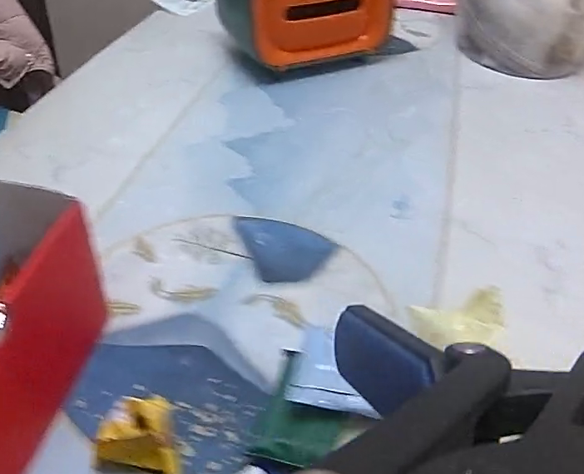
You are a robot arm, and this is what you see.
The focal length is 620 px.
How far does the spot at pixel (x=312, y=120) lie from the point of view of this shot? 64 cm.
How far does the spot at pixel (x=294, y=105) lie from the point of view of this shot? 66 cm.
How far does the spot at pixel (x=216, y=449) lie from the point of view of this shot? 35 cm.
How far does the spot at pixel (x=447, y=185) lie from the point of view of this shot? 55 cm.
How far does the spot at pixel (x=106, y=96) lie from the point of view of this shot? 68 cm.
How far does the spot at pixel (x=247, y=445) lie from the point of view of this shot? 36 cm.
